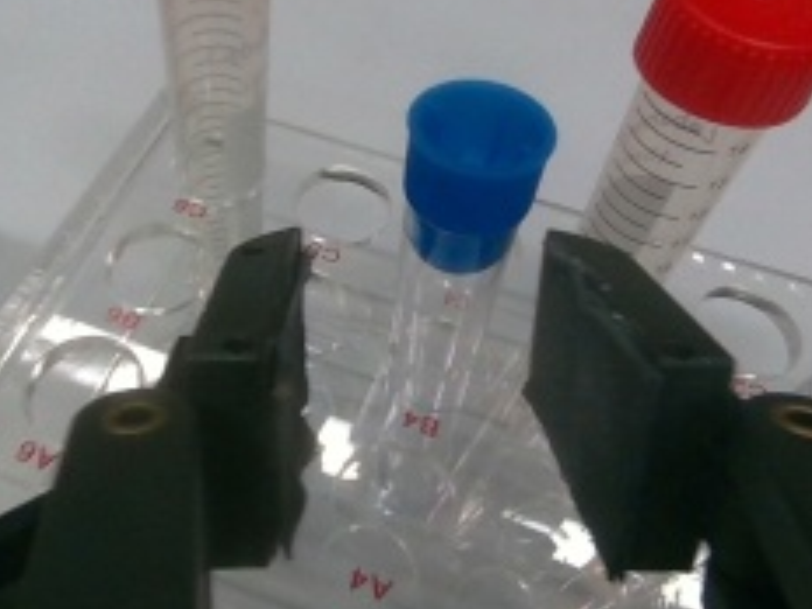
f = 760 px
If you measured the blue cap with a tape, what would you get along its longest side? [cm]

approx. 2.2 centimeters

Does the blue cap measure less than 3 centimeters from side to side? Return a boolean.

true

